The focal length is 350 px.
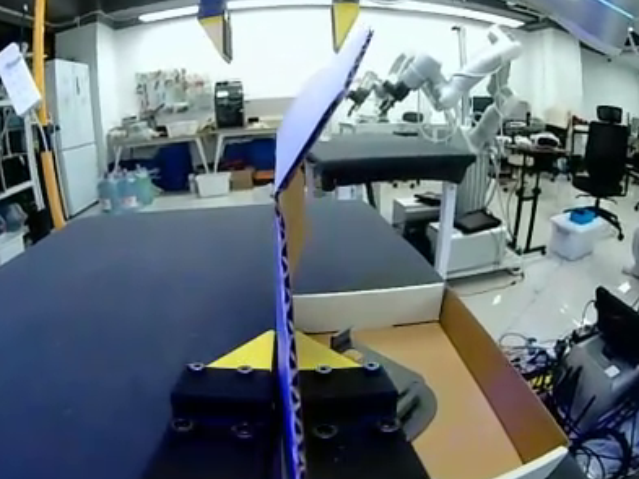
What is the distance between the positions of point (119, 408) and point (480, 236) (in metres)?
1.818

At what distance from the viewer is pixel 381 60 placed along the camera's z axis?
14.168ft

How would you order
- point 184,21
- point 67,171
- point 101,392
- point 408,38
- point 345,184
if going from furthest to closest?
point 408,38 → point 184,21 → point 67,171 → point 345,184 → point 101,392

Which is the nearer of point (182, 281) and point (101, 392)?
point (101, 392)

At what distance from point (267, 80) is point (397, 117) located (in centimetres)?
182.8

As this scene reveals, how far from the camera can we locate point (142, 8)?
3421mm

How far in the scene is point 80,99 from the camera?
320.9cm

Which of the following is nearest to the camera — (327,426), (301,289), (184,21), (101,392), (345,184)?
(327,426)

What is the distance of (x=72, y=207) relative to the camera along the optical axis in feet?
10.451

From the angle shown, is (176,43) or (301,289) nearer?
(301,289)

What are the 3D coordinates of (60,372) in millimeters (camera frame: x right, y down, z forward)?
(-220, 124, 221)

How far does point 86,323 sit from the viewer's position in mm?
294

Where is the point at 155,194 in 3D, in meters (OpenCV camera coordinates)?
(-2.028, -0.544, 3.887)

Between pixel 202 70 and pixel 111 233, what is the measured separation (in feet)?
14.516

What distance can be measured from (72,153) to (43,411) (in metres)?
4.104

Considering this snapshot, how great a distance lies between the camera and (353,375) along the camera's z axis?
8.8cm

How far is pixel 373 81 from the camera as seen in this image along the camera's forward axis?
2.024 meters

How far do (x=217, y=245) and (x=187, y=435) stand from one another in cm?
45.1

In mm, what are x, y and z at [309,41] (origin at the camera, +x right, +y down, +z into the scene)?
(-85, -2715, 4161)

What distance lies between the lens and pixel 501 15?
13.583ft

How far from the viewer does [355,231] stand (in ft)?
1.777

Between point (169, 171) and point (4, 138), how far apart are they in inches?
86.41

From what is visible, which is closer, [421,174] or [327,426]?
[327,426]
